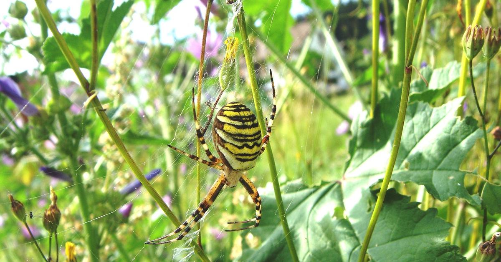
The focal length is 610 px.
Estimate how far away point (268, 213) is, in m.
0.132
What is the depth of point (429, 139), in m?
0.122
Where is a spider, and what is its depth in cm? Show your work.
Position in the image: (231, 156)
Endpoints: (180, 239), (270, 70)
Size in the image = sqrt((270 - 180)^2 + (239 - 70)^2) = 191 px
True size: about 3.8 cm
Distance from the camera = focal length * true size / size in the image = 610 * 3.8 / 191 = 12.1 cm
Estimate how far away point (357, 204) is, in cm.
12.4
